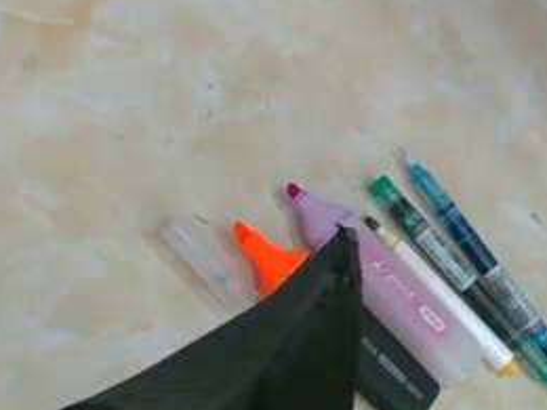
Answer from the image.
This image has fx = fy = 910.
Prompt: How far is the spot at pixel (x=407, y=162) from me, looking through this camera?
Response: It's about 39.8 centimetres away.

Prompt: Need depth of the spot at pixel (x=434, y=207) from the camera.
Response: The spot at pixel (x=434, y=207) sits about 39.1 centimetres away.

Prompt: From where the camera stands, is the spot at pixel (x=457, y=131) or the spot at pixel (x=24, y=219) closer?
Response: The closer one is the spot at pixel (x=24, y=219).

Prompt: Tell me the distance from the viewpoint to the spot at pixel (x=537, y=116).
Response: About 43.6 centimetres.

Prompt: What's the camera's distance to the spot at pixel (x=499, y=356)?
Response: Around 36.9 centimetres.

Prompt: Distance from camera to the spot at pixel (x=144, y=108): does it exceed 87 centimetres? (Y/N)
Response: N

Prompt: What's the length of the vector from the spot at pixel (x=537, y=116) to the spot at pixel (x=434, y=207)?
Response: I'd say 8.7 centimetres.

